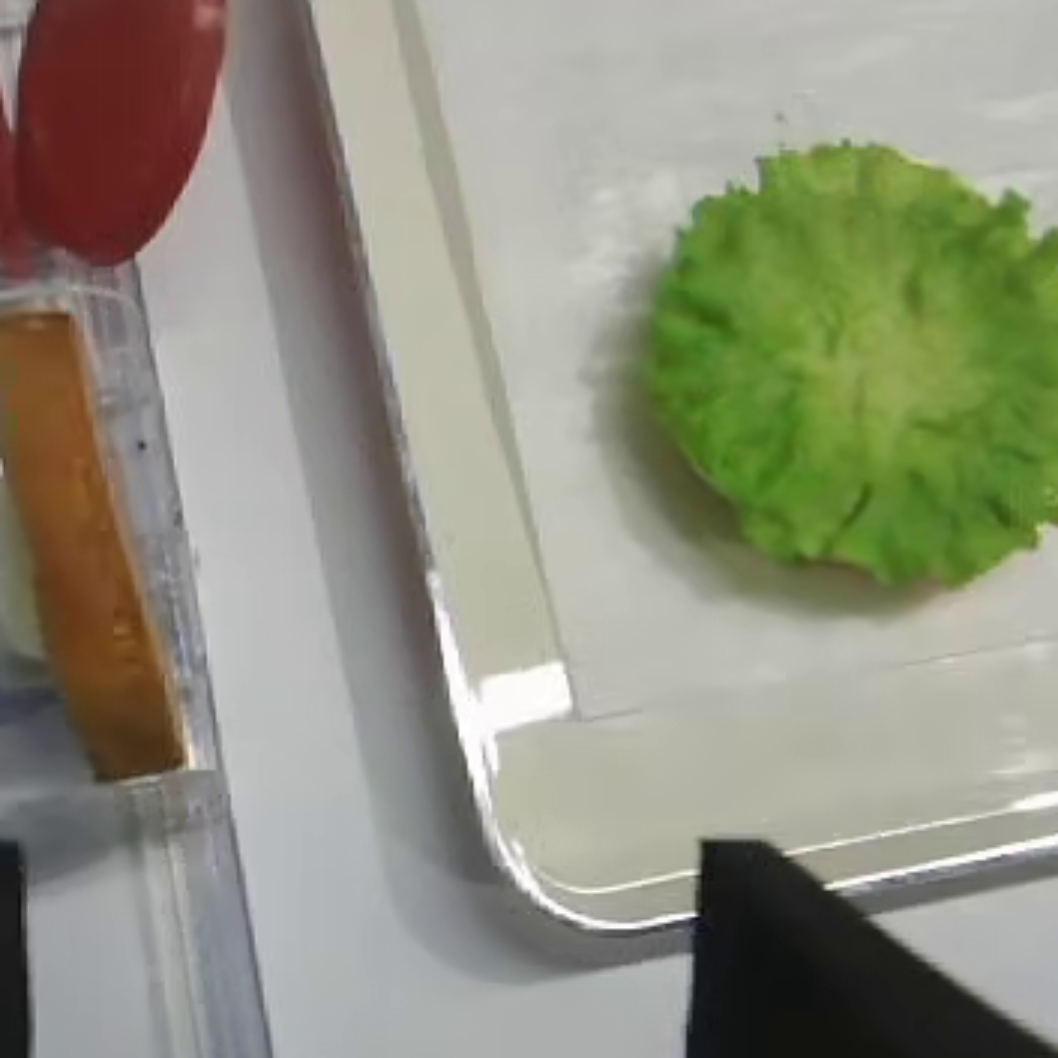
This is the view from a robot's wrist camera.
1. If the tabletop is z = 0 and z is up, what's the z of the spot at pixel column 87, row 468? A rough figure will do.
It's 10 cm up.
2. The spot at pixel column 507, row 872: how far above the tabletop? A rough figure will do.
Its height is 2 cm.
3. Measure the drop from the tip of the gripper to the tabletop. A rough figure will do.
The drop is 22 cm.
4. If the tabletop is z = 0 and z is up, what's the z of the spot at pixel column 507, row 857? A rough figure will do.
Its height is 2 cm.
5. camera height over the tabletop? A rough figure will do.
It's 34 cm up.
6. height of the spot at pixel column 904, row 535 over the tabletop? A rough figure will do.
Its height is 2 cm.
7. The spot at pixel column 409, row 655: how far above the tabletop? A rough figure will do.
Its height is 0 cm.
